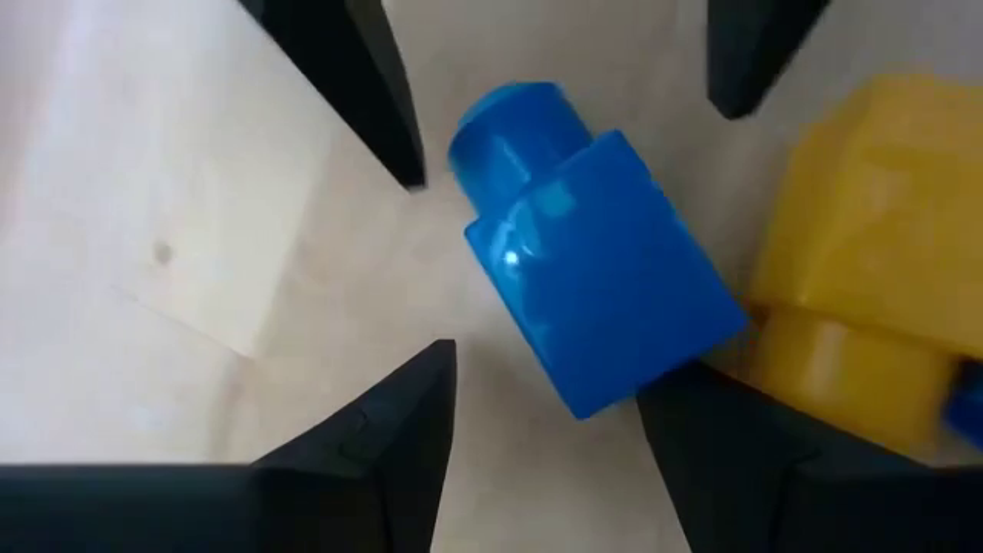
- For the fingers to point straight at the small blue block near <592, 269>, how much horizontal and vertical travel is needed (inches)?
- 0.2 inches to the right, then 1.2 inches up
